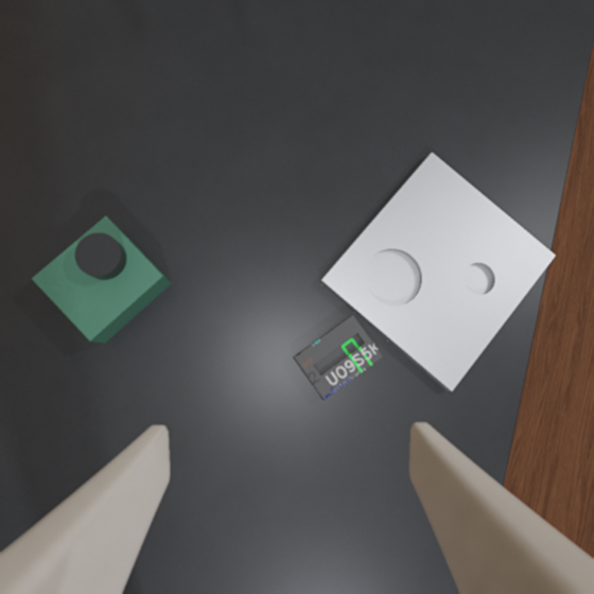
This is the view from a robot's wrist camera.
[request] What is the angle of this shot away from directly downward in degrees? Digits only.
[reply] 9
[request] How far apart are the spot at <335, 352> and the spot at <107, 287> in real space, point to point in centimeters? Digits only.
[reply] 19
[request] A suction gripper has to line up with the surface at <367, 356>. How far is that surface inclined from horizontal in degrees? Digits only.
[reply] 0
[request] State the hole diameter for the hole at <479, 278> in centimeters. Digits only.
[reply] 3
